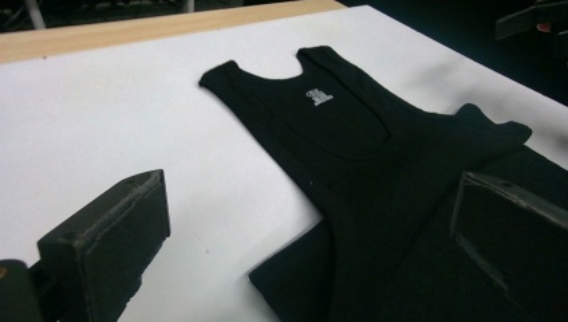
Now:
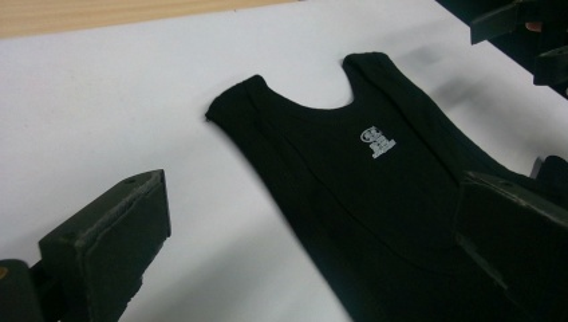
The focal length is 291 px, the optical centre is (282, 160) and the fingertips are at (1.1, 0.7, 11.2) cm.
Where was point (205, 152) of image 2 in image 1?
[200, 105]
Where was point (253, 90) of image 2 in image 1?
[230, 70]
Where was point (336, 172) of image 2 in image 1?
[287, 111]
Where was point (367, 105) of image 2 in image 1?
[312, 76]
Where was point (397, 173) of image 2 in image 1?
[332, 113]
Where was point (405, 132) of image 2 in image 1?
[340, 90]
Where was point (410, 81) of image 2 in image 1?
[347, 61]
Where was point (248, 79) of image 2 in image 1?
[226, 63]
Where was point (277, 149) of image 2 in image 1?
[246, 99]
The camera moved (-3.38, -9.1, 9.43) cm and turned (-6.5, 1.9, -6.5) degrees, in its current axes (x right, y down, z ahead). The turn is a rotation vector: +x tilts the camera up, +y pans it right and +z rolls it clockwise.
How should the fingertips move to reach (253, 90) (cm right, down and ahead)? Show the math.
In image 1: (230, 70)
Lens distortion: small
Without the rotation = (230, 70) rotated by (6.5, -1.9, 6.5) degrees = (230, 25)
Shift in y = 25 - 90 = -65 px
Pixels from centre = 25 - 160 = -135 px
Depth = (focal length * move down - pixels from centre * move ahead) / shift = (291 * (-9.1) - (-135) * 9.43) / (-65) = (-2648.1 - (-1273.05)) / (-65) = -1375.05 / (-65) = 21.2 cm
Right of the camera = (x - centre x) * depth / focal length = (253 - 282) * 21.2 / 291 = -2.1 cm
Down from the camera = (y - centre y) * depth / focal length = (90 - 160) * 21.2 / 291 = -5.1 cm
Offset = (right, down, depth) - fingertips = (-2.1, -5.1, 21.2) - (1.1, 0.7, 11.2) = (-3.2, -5.8, 10.0) cm
Would the fingertips close on that exact spot? no
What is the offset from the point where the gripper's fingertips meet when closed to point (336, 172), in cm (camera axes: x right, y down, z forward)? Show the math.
In image 1: (287, 111)
Lens distortion: small
Without the rotation = (287, 111) rotated by (6.5, -1.9, 6.5) degrees = (285, 77)
Shift in y = 77 - 172 = -95 px
Pixels from centre = 77 - 160 = -83 px
Depth = (focal length * move down - pixels from centre * move ahead) / shift = (291 * (-9.1) - (-83) * 9.43) / (-95) = (-2648.1 - (-782.69)) / (-95) = -1865.41 / (-95) = 19.6 cm
Right of the camera = (x - centre x) * depth / focal length = (336 - 282) * 19.6 / 291 = 3.6 cm
Down from the camera = (y - centre y) * depth / focal length = (172 - 160) * 19.6 / 291 = 0.8 cm
Offset = (right, down, depth) - fingertips = (3.6, 0.8, 19.6) - (1.1, 0.7, 11.2) = (2.5, 0.1, 8.4) cm
Would the fingertips close on that exact spot? no
